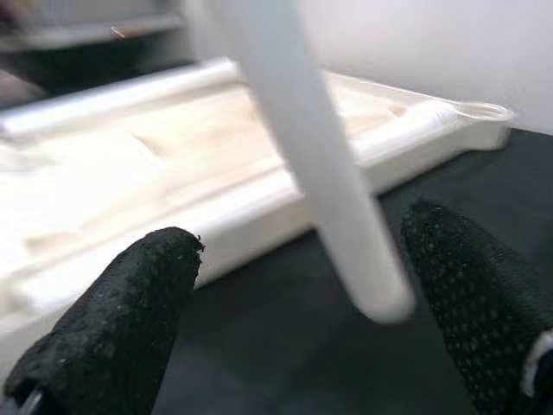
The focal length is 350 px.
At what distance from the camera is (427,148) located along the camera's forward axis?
0.317m

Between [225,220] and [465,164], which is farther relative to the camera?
[465,164]

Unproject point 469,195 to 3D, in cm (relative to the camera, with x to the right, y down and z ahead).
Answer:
(15.8, -1.0, 29.0)

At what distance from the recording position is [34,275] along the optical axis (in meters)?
0.170

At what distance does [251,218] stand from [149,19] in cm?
77.9

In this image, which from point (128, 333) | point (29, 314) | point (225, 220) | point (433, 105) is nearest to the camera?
point (128, 333)

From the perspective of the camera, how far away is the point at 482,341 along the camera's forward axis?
0.064 meters

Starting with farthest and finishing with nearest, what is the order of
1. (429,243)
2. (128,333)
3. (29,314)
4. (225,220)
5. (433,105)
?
(433,105) → (225,220) → (29,314) → (429,243) → (128,333)

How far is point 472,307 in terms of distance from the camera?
0.067 m

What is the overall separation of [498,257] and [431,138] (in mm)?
273

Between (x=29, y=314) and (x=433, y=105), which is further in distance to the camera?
(x=433, y=105)

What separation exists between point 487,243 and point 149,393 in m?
0.073

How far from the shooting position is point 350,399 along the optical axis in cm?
15.0

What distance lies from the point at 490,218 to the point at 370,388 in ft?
0.585

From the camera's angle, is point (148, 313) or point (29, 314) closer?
point (148, 313)

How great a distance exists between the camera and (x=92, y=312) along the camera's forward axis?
2.35 inches

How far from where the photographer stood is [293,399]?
0.503 feet

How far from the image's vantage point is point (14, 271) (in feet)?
0.571

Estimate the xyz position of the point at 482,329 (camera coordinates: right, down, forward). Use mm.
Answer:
(38, 23, 64)

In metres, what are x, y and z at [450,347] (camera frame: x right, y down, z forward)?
(0.036, 0.029, 0.073)

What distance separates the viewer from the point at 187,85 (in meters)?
0.457

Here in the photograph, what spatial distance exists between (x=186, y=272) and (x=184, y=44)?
898 millimetres

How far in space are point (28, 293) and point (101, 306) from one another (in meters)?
0.136
